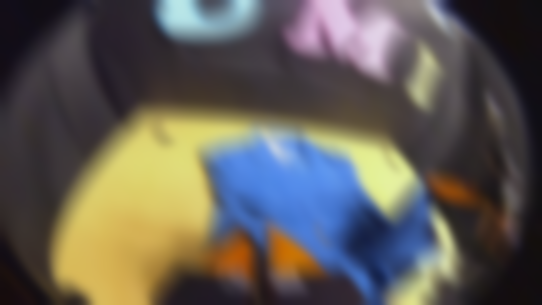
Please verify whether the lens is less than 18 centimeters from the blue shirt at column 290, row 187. Nope
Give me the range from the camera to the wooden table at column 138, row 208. Around 26.3 centimeters
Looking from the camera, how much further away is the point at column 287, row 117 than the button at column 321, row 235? Around 30.4 centimeters
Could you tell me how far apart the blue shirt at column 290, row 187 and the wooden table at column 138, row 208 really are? Around 31.6 centimeters
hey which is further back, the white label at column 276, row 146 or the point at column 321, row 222 The white label at column 276, row 146
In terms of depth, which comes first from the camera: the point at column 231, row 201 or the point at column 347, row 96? The point at column 231, row 201
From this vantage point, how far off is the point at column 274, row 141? Around 50.0 centimeters
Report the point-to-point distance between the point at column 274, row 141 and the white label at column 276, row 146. Around 2.9 centimeters
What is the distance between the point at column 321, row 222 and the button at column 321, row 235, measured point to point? Around 3.2 centimeters
